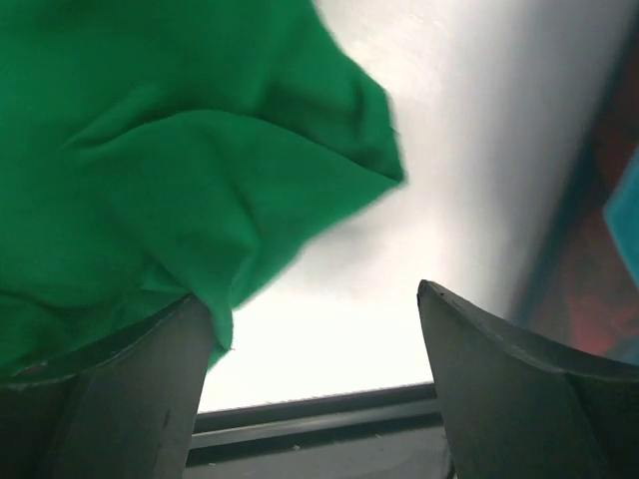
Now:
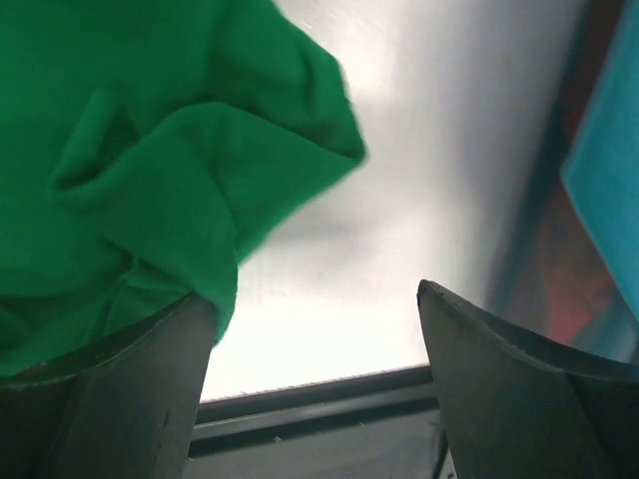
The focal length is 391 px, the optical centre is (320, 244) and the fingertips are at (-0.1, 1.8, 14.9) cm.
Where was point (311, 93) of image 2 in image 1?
[359, 121]
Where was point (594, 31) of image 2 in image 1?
[632, 69]
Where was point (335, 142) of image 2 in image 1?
[379, 167]
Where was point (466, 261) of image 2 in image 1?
[492, 283]
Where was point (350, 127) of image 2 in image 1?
[394, 154]
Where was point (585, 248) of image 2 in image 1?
[615, 281]
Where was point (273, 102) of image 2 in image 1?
[320, 127]
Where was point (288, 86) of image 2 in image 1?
[336, 112]
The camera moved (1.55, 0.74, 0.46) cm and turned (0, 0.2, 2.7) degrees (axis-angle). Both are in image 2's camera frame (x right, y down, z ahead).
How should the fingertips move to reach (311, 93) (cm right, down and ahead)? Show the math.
In image 1: (359, 121)
Lens distortion: small
Corrected for the turn = (359, 121) rotated by (0, -0.2, -2.7) degrees = (352, 119)
Disparity in x = 352 - 311 = 41 px
Pixels from centre = 352 - 320 = 32 px
Depth = (focal length * move right - pixels from centre * move ahead) / disparity = (391 * 1.55 - 32 * 0.46) / 41 = (606.05 - 14.72) / 41 = 591.33 / 41 = 14.4 cm
Right of the camera = (x - centre x) * depth / focal length = (311 - 320) * 14.4 / 391 = -0.3 cm
Down from the camera = (y - centre y) * depth / focal length = (93 - 244) * 14.4 / 391 = -5.6 cm
From the fingertips = (right, down, depth) - fingertips = (-0.3, -5.6, 14.4) - (-0.1, 1.8, 14.9) = (-0.2, -7.4, -0.5) cm
Would closing now pinch that exact spot? no
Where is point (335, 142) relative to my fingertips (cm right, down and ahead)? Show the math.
In image 1: (379, 167)
Lens distortion: small
Corrected for the turn = (379, 167) rotated by (0, -0.2, -2.7) degrees = (374, 164)
Disparity in x = 374 - 335 = 39 px
Pixels from centre = 374 - 320 = 54 px
Depth = (focal length * move right - pixels from centre * move ahead) / disparity = (391 * 1.55 - 54 * 0.46) / 39 = (606.05 - 24.84) / 39 = 581.21 / 39 = 14.9 cm
Right of the camera = (x - centre x) * depth / focal length = (335 - 320) * 14.9 / 391 = 0.6 cm
Down from the camera = (y - centre y) * depth / focal length = (142 - 244) * 14.9 / 391 = -3.9 cm
From the fingertips = (right, down, depth) - fingertips = (0.6, -3.9, 14.9) - (-0.1, 1.8, 14.9) = (0.7, -5.7, 0.0) cm
Would closing now pinch that exact spot? no
